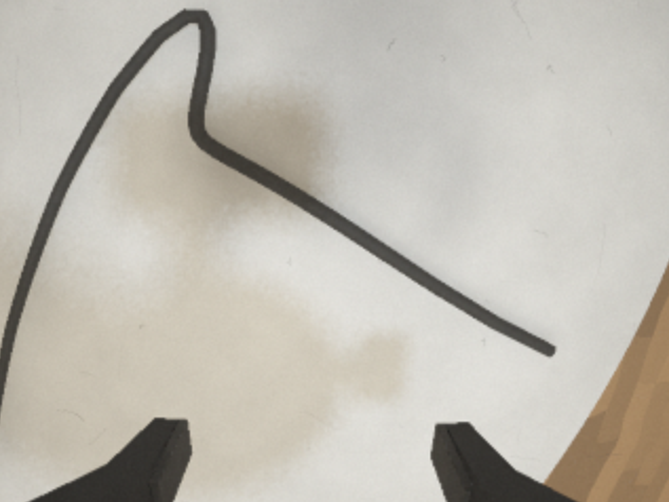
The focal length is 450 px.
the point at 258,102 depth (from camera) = 151 mm
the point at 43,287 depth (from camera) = 158 mm
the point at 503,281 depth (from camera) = 170 mm
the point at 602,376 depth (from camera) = 183 mm
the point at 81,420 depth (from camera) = 171 mm
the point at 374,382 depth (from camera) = 175 mm
